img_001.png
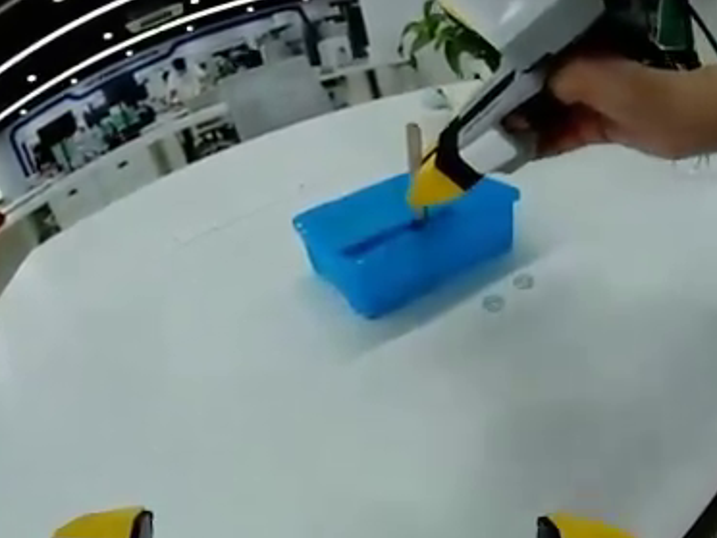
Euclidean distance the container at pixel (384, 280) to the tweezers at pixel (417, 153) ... 0.09 metres
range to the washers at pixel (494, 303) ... 0.29 metres
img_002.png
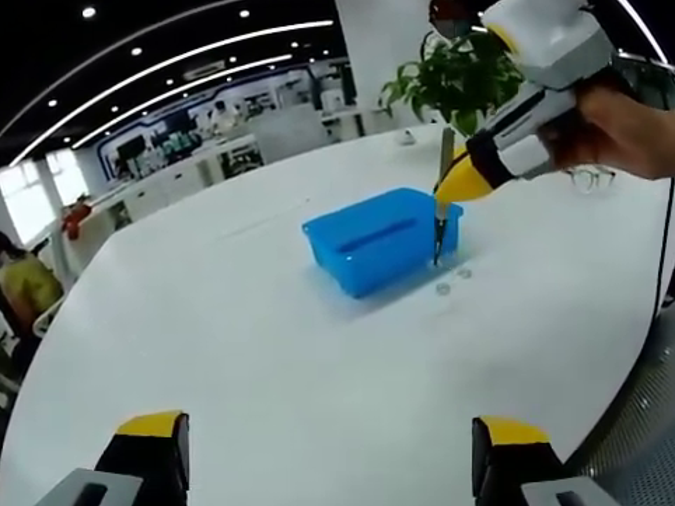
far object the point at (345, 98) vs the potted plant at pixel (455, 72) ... the point at (345, 98)
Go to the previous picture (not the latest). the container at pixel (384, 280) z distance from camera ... 0.29 metres
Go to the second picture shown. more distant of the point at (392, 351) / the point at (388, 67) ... the point at (388, 67)
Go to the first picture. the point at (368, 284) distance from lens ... 0.28 metres
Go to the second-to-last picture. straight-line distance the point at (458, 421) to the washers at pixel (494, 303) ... 0.11 metres
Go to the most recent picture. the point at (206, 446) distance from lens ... 0.19 metres
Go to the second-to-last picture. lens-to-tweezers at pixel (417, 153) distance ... 0.27 metres
